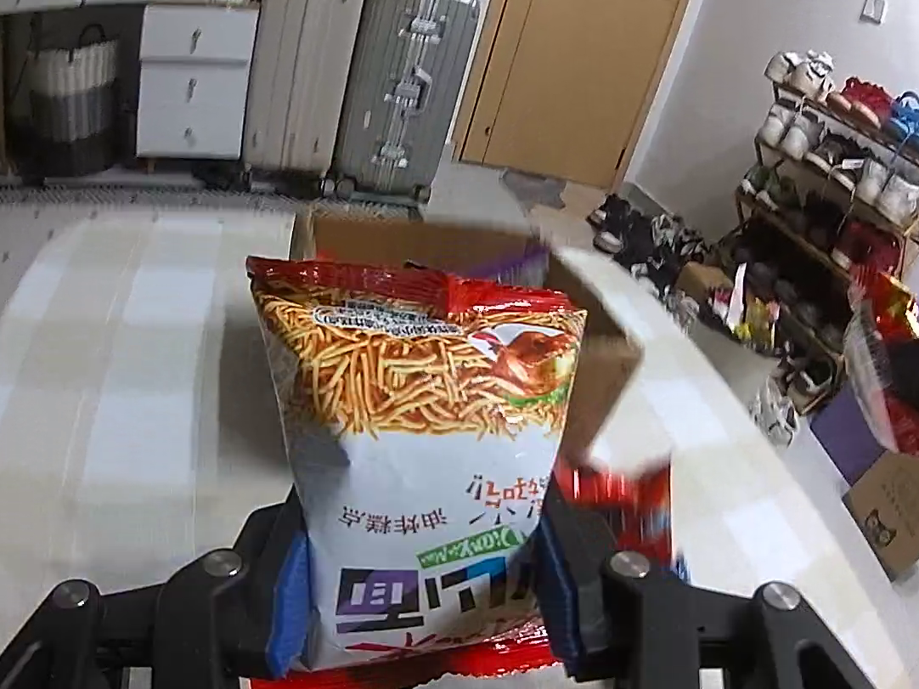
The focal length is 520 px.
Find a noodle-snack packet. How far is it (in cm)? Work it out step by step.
Position in the image: (420, 388)
Edge pixels: (289, 463), (564, 423)
Apparent size = √((564 - 289)² + (463 - 423)²) = 278 px
True size ≈ 5.4 cm
Depth = focal length · true size / apparent size = 520 · 5.4 / 278 = 10.1 cm
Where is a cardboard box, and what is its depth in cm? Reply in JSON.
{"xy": [609, 358], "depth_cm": 36.4}
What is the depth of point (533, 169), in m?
3.116
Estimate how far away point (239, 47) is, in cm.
169.4
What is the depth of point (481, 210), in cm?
239.7
